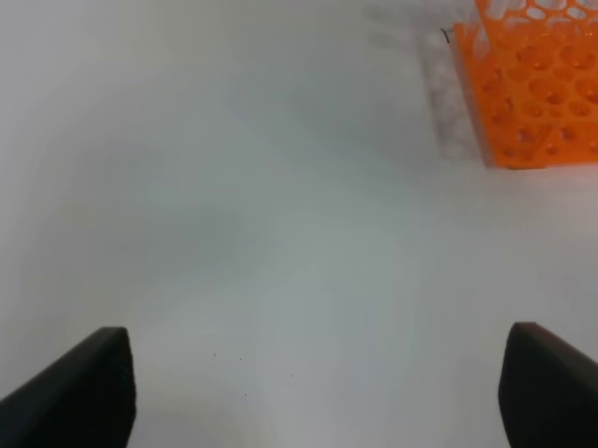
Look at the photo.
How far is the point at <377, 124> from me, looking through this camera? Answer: 47.2 cm
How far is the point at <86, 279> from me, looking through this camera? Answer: 37.3 cm
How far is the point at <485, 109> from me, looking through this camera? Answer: 45.6 cm
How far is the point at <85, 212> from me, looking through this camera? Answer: 40.6 cm
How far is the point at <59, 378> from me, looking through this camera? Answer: 9.7 cm
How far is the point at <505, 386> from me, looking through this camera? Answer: 12.0 cm
